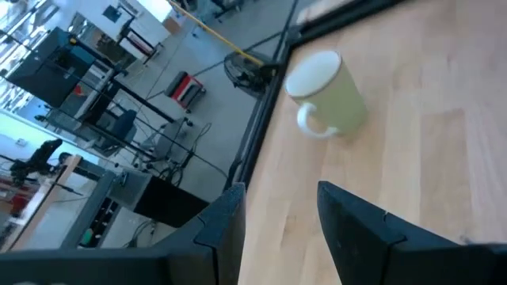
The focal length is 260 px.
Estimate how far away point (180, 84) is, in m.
3.14
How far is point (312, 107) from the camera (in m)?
0.37
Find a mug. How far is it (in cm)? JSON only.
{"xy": [321, 88], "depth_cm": 34.8}
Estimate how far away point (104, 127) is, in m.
2.88
